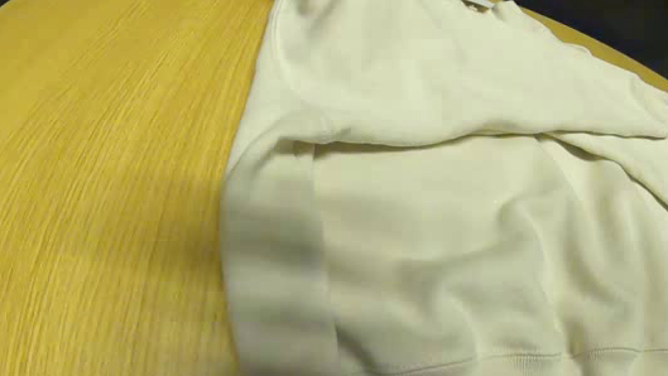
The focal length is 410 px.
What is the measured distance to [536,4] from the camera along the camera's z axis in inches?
18.99

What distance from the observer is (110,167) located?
0.583ft

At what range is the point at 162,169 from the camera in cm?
18.1

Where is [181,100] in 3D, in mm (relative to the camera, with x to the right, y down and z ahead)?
(-84, -58, 209)

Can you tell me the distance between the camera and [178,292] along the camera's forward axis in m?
0.149

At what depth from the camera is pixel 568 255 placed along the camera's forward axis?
0.192 meters

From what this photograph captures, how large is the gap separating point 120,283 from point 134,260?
1.3cm

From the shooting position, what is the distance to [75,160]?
0.579 feet

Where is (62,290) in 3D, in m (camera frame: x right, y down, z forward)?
(-0.117, 0.043, 0.139)

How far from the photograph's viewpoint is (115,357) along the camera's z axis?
0.419ft

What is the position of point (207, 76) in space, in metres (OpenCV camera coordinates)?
(-0.074, -0.077, 0.223)

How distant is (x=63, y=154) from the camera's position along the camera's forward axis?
17.7cm

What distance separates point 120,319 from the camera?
13.7cm

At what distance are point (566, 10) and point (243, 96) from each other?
0.529 m
